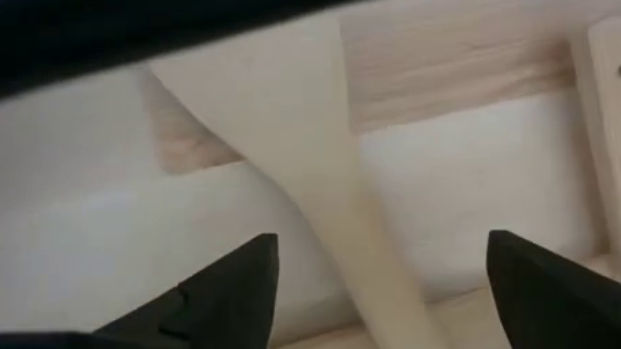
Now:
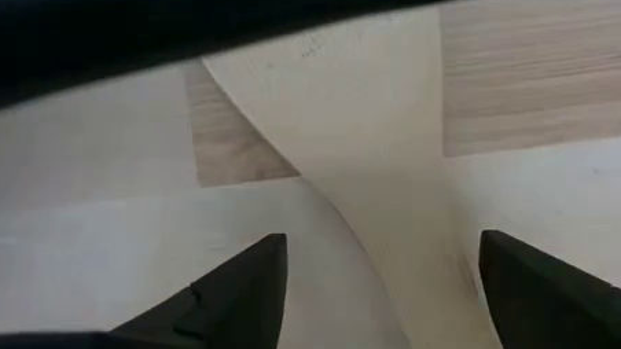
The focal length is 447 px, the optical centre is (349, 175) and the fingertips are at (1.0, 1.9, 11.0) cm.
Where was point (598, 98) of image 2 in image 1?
[462, 80]
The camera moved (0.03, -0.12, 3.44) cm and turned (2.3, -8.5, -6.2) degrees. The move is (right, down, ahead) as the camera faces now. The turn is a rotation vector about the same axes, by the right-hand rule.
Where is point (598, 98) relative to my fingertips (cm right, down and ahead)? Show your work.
Same point in image 1: (462, 80)
Lens distortion: small
With the camera's turn undone = (462, 80) rotated by (-2.3, 8.5, 6.2) degrees = (544, 111)
Disparity in x = 544 - 598 = -54 px
Pixels from centre = 544 - 349 = 195 px
Depth = (focal length * move right - pixels from centre * move ahead) / disparity = (447 * 0.03 - 195 * 3.44) / (-54) = (13.41 - 670.8) / (-54) = -657.39 / (-54) = 12.2 cm
Right of the camera = (x - centre x) * depth / focal length = (598 - 349) * 12.2 / 447 = 6.8 cm
Down from the camera = (y - centre y) * depth / focal length = (98 - 175) * 12.2 / 447 = -2.1 cm
Offset = (right, down, depth) - fingertips = (6.8, -2.1, 12.2) - (1.0, 1.9, 11.0) = (5.8, -4.0, 1.2) cm
If I closed now, would that point be between the fingertips? no
